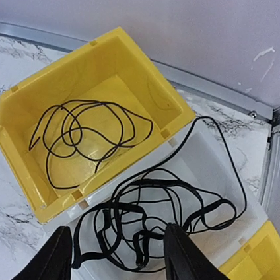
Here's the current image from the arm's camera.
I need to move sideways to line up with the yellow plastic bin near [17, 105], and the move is 10.0 centimetres to the left.
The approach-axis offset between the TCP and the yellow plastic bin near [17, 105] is 13.8 centimetres.
